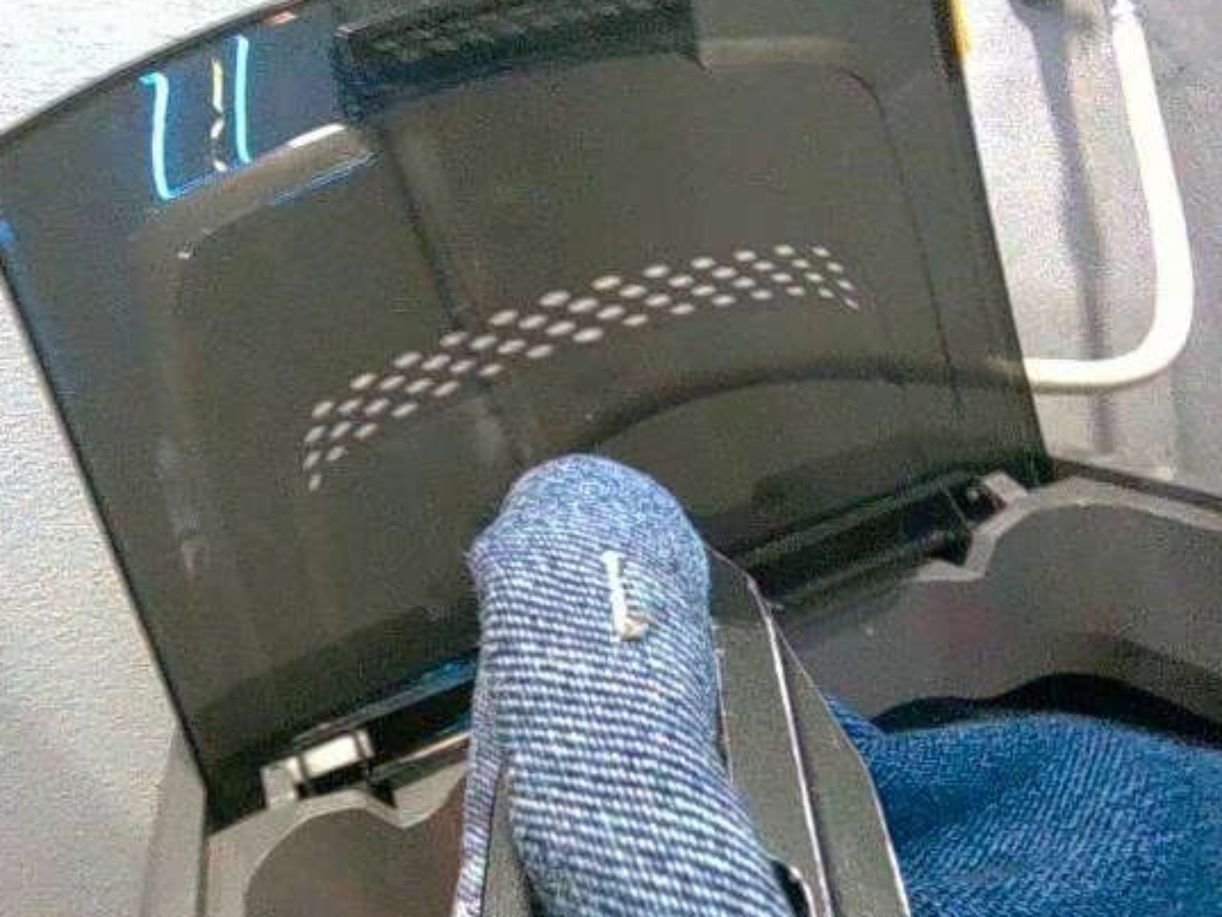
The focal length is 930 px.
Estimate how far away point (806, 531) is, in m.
0.438
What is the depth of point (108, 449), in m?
0.347
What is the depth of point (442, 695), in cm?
39.2
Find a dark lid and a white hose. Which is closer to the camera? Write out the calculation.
Dark lid: at (447, 221), depth ≈ 37.2 cm
White hose: at (1109, 374), depth ≈ 50.5 cm
Depths: 37.2 < 50.5
Closer: dark lid
